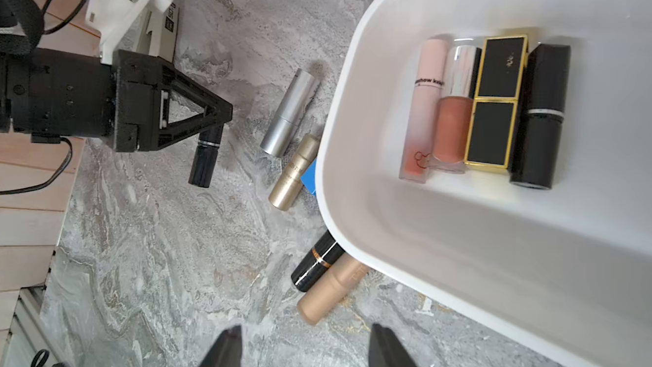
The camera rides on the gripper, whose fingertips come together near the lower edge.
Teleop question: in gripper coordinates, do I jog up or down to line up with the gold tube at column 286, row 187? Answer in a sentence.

In the gripper's frame, the vertical direction toward the gold tube at column 286, row 187 is down.

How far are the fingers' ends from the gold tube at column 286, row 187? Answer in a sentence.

The distance separating the gold tube at column 286, row 187 from the fingertips is 7.5 inches.

